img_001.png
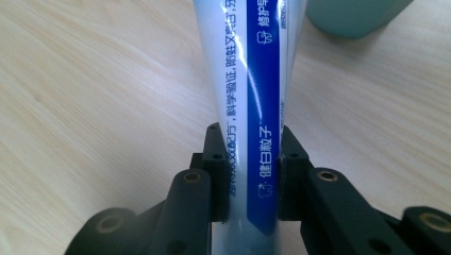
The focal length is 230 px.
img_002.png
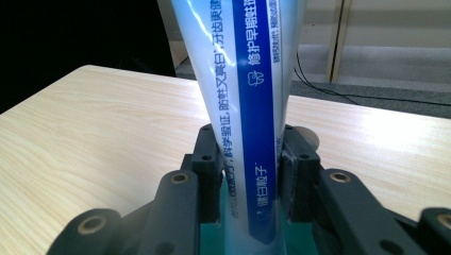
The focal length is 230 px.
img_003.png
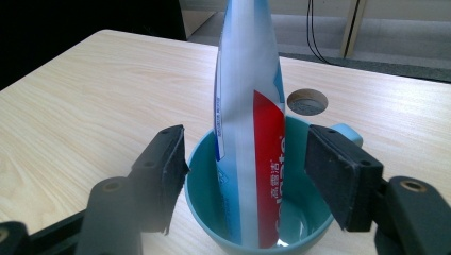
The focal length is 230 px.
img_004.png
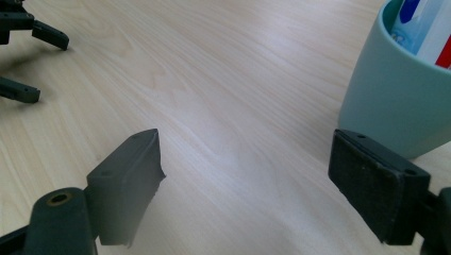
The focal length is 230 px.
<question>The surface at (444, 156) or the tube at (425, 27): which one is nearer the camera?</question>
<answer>tube at (425, 27)</answer>
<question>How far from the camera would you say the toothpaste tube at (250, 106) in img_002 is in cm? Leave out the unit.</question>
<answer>8</answer>
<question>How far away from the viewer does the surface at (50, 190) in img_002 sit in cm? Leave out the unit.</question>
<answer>28</answer>
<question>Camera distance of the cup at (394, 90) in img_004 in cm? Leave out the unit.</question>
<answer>13</answer>
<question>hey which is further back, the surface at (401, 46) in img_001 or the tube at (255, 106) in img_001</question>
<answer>surface at (401, 46) in img_001</answer>
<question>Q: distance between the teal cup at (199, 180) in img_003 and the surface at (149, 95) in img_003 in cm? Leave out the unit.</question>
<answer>25</answer>
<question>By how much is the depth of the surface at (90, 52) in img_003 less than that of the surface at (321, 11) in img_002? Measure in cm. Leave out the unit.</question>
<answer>66</answer>
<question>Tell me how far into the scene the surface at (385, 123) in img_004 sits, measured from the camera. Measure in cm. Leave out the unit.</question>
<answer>15</answer>
